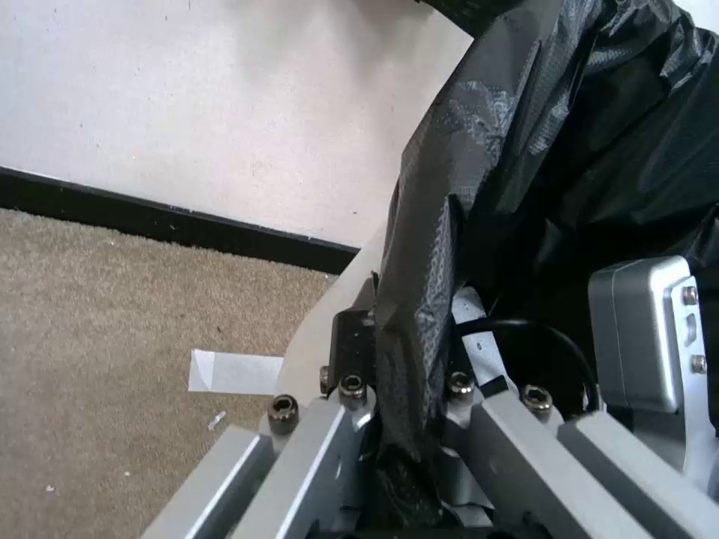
Where in the image can you see a paper scrap? Write "not visible" for anything that's not in the picture.
(236, 371)
From where this photo was taken, how far away is the spot at (297, 246) (mm)? Leave out the unit.
645
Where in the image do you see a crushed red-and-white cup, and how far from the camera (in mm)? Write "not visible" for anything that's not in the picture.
not visible
